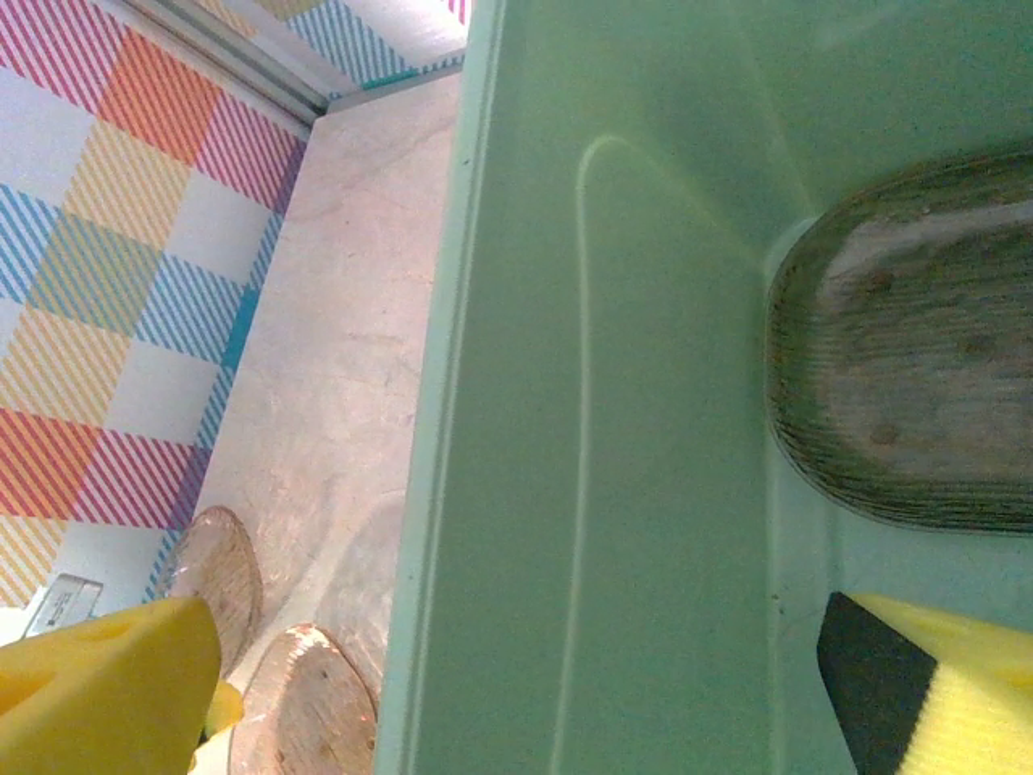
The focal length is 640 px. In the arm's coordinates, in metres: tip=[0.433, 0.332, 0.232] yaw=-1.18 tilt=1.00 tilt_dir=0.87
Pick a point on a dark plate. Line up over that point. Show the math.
Dark plate: at (904, 372)
Where the gripper would land: (825, 637)
Gap right in the image: about 0.049 m
Gap up in the image: about 0.099 m
Image right, in the arm's axes = (cos(yaw), sin(yaw)) = (cos(-1.18), sin(-1.18)) = (0.381, -0.925)
Image up, in the arm's axes = (-sin(yaw), cos(yaw)) = (0.925, 0.381)
Move = gap right * image right + gap up * image up = 0.049 * (0.381, -0.925) + 0.099 * (0.925, 0.381) = (0.110, -0.008) m
Goal = tip + move = (0.433, 0.332) + (0.110, -0.008) = (0.543, 0.324) m
Length of the move = sqrt(0.110^2 + (-0.008)^2) = 0.110 m
Lined up to begin with (within 0.02 m)? 0.110 >= 0.02, so no
